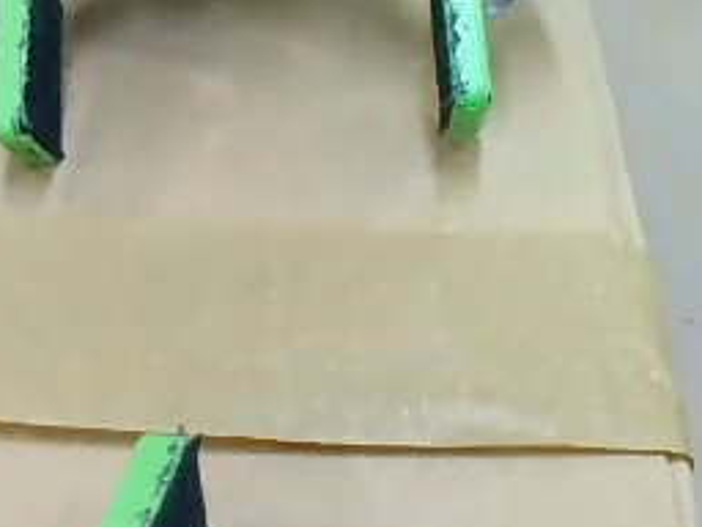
Question: Do you think the spot at x=190, y=23 or the spot at x=464, y=53 is closer to the camera? Answer in JSON.
Answer: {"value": "spot at x=464, y=53"}

Question: Depth to the spot at x=132, y=196, please. (Unit: mm) No need to be exact. Answer in JSON.
Answer: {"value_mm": 200}

Question: depth from camera for the spot at x=171, y=303
(Unit: mm) No need to be exact. Answer in JSON.
Answer: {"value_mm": 184}

Question: Depth reading at the spot at x=168, y=273, in mm? No need to be exact. Answer in JSON.
Answer: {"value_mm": 188}

Question: What is the depth value of the spot at x=198, y=119, in mm? No need to be exact. Answer in JSON.
Answer: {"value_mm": 215}

